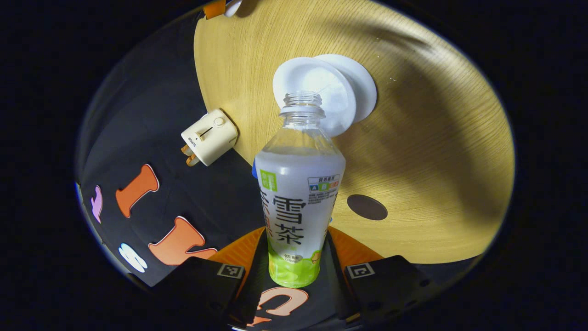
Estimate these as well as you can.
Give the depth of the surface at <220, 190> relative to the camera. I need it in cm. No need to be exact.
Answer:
56 centimeters from the camera.
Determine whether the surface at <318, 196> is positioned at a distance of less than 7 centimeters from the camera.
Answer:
nope
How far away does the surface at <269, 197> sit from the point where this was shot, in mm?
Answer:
Estimated at 89 millimeters.
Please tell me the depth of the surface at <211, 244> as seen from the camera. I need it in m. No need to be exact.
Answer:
Depth: 0.45 meters.
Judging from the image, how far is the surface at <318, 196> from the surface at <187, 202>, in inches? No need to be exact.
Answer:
The distance is about 25 inches.
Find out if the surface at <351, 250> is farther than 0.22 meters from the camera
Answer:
nope
